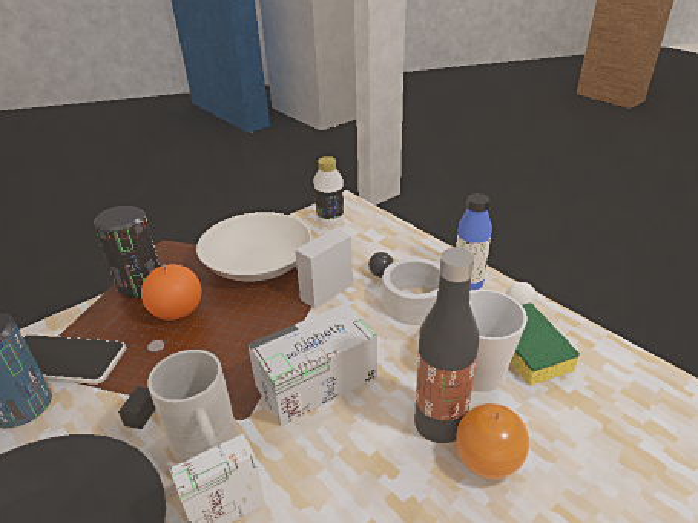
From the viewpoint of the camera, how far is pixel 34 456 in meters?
0.590

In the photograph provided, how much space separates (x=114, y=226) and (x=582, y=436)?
0.643 m

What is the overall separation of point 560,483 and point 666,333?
1.282 meters

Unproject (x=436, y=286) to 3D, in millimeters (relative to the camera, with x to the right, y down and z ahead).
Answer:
(130, 37, 796)

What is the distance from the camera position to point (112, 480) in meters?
0.569

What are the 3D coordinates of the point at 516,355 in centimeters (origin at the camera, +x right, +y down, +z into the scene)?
(21.0, 11.8, 66.7)

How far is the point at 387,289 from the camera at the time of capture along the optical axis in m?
0.749

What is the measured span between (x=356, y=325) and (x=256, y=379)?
13.4 centimetres

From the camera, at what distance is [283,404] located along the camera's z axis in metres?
0.607

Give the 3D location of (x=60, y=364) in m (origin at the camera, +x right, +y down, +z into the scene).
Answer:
(-0.357, 0.129, 0.708)

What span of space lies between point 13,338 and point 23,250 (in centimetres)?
168.6

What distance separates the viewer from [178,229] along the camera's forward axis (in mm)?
2159

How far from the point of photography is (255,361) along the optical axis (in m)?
0.627

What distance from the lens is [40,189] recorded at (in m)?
2.456

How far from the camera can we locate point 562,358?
0.649 meters

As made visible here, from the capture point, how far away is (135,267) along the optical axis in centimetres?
79.1

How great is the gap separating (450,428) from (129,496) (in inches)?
12.98

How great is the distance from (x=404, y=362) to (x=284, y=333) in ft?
0.531
